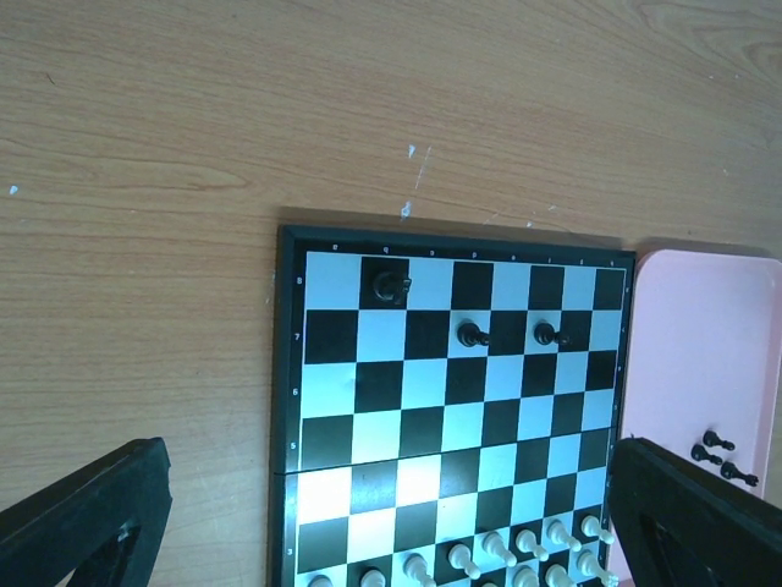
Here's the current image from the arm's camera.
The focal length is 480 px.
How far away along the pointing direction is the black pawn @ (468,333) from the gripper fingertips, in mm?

199 millimeters

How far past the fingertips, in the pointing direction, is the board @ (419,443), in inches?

6.6 inches

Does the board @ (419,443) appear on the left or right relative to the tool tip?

right

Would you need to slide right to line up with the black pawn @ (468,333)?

yes

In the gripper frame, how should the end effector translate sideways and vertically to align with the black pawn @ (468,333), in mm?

51 millimeters right, then 80 millimeters down

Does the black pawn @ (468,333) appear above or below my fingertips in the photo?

above

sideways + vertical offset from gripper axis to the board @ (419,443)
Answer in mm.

20 millimeters right, then 145 millimeters down

